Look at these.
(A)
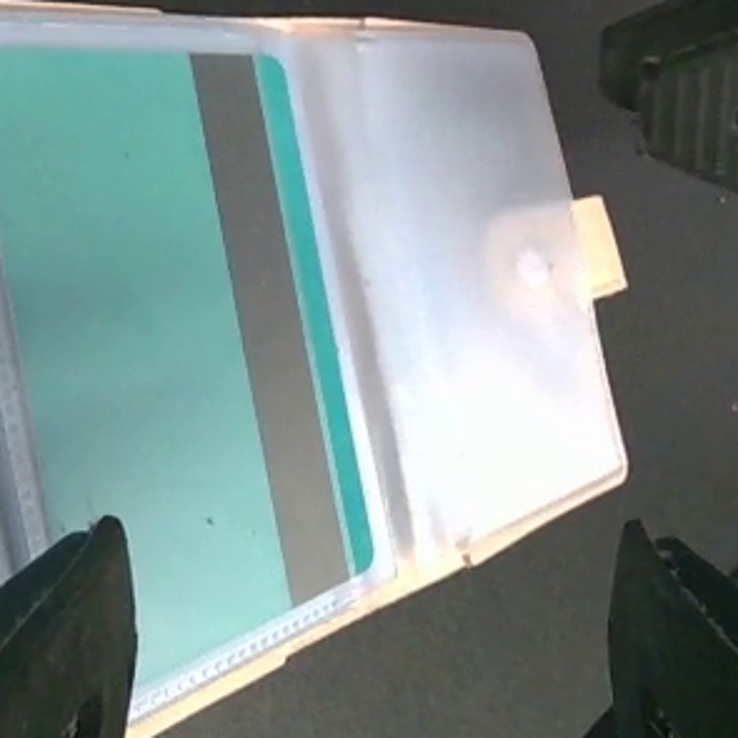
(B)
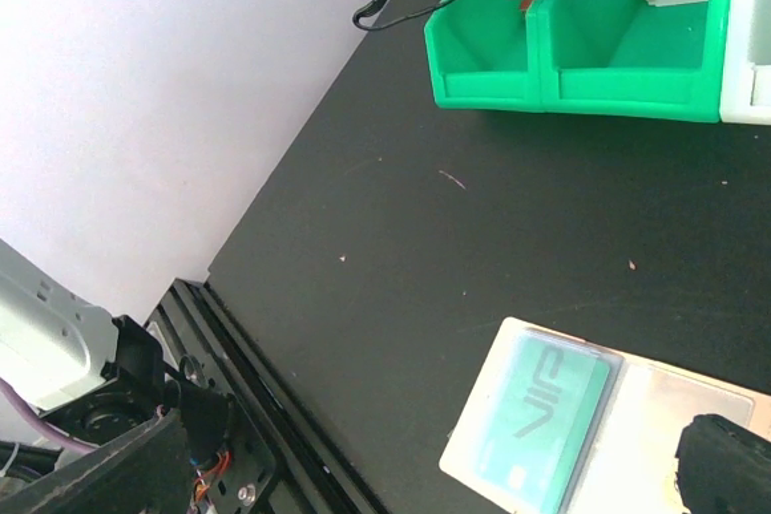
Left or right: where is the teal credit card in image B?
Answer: Right
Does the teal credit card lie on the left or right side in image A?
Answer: Left
